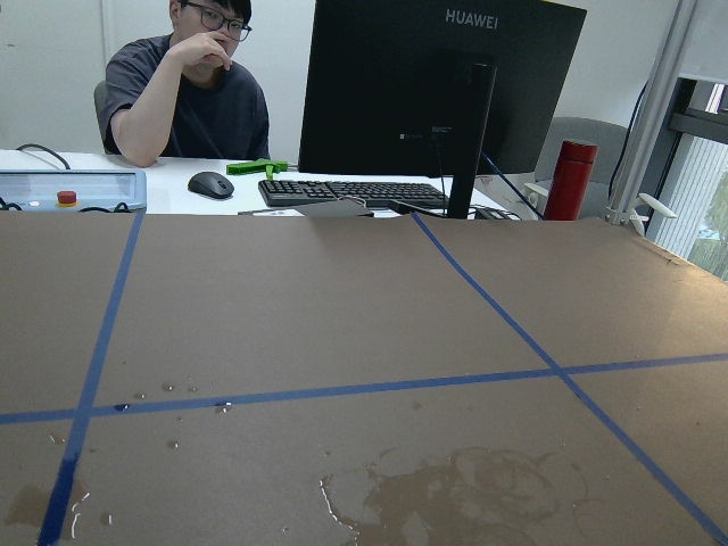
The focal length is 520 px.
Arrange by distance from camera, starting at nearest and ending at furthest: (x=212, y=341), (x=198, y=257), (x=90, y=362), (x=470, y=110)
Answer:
(x=90, y=362)
(x=212, y=341)
(x=198, y=257)
(x=470, y=110)

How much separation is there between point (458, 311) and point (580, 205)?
0.532 meters

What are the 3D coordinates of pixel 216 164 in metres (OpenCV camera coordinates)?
(-0.373, -0.269, 1.324)

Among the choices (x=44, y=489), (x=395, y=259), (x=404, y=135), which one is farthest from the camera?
(x=404, y=135)

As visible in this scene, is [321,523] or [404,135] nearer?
[321,523]

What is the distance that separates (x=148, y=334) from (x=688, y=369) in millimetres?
518

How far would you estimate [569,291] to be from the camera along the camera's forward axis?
0.651 metres

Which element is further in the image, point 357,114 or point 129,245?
point 357,114

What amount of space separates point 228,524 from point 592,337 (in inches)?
16.29

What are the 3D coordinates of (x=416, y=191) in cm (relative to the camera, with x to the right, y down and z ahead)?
(12.5, -19.0, 125.5)

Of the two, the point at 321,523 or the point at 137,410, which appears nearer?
the point at 321,523

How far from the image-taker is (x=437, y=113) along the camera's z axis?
0.912 metres

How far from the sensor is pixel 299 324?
1.665ft

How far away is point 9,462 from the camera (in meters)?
0.326

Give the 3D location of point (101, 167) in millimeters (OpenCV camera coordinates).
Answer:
(-597, -235, 1193)

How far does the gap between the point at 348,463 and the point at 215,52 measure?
1091mm

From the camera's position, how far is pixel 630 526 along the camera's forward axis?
1.113 ft

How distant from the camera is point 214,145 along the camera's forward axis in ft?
4.844

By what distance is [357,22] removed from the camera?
0.782m

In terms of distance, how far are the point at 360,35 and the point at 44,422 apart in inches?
26.30

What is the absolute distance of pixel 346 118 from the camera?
2.788ft

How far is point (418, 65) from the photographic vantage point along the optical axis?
856 millimetres

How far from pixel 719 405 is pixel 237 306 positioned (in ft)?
1.504
